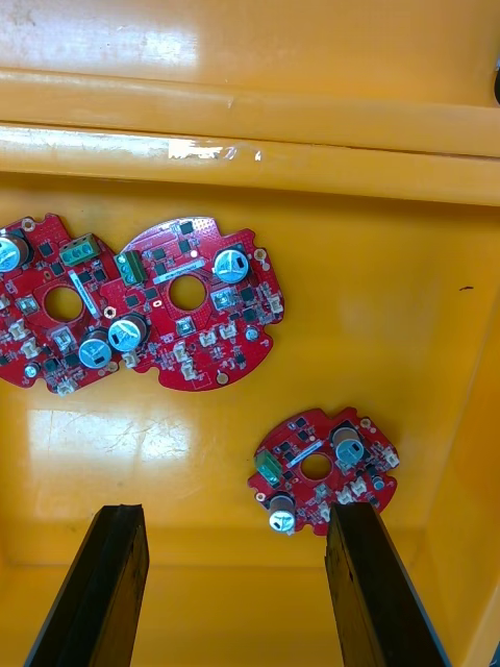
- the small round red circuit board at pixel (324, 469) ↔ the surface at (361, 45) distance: 0.232 m
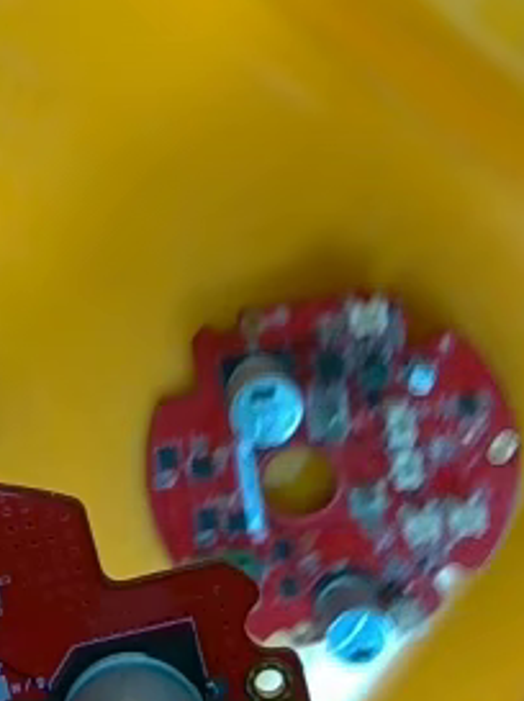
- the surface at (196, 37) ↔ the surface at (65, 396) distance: 0.089 m
